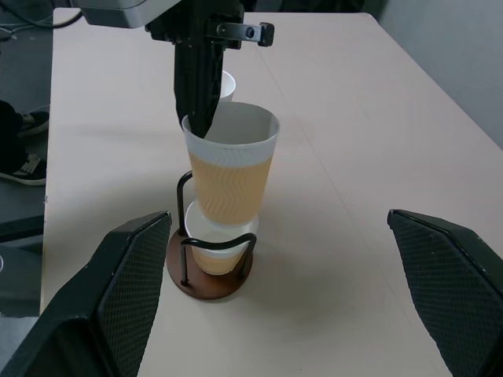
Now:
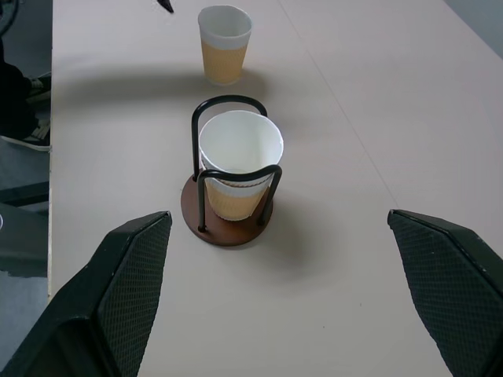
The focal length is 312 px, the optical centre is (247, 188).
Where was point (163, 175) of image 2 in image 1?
hidden
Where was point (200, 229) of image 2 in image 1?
[182, 283]
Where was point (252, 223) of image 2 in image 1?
[232, 277]
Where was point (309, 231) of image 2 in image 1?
[286, 282]
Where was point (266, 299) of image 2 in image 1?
[245, 352]
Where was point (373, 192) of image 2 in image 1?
[347, 242]
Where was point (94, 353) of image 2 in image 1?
on the gripper
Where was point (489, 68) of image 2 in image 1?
[452, 120]
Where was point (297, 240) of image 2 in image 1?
[275, 292]
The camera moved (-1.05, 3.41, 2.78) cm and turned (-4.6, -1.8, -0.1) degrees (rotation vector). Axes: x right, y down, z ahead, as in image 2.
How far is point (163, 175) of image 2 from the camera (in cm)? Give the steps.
In image 1: hidden, so can't triangulate
Depth by eye: about 35.9 cm
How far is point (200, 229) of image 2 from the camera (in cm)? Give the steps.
In image 1: (182, 283)
Lens distortion: small
Corrected for the turn = (182, 283) rotated by (4.6, 1.8, 0.1) degrees = (193, 256)
Disparity in y = 256 - 229 = 27 px
Pixels from centre = 256 - 188 = 68 px
Depth = (focal length * move down - pixels from centre * move ahead) / disparity = (312 * 3.41 - 68 * 2.78) / 27 = (1063.92 - 189.04) / 27 = 874.88 / 27 = 32.4 cm
